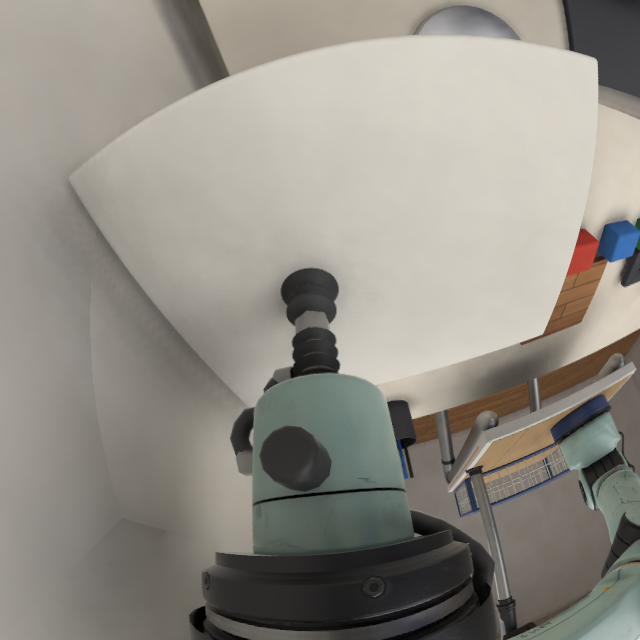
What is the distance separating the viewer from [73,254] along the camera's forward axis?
85 millimetres

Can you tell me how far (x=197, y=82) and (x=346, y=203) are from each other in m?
0.308

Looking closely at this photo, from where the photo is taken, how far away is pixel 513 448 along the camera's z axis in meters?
0.566

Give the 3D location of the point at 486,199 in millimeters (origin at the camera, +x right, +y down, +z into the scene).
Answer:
(67, -48, 97)

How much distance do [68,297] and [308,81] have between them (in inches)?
4.35

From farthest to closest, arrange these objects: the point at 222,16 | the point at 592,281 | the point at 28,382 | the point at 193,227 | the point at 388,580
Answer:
the point at 592,281 → the point at 222,16 → the point at 193,227 → the point at 28,382 → the point at 388,580

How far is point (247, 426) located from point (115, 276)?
0.091 m

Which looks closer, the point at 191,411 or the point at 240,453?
the point at 240,453

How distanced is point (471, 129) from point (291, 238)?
3.07 inches

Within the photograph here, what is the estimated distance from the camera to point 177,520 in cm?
10.0

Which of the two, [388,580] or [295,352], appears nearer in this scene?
[388,580]

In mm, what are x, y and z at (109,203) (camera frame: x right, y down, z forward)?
(-79, -43, 83)

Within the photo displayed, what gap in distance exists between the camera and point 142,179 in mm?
80

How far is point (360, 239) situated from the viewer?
0.355 feet

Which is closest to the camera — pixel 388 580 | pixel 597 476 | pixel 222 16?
pixel 388 580

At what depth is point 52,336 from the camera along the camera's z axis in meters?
0.071

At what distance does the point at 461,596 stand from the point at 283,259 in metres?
0.116

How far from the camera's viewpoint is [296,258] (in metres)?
0.112

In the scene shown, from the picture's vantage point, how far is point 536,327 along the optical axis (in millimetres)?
161

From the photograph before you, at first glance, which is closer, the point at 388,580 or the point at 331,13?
the point at 388,580

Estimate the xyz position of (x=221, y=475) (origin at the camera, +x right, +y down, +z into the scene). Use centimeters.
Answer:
(-5.8, 9.2, 14.9)

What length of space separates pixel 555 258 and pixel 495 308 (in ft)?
0.151

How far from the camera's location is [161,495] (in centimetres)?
9.9
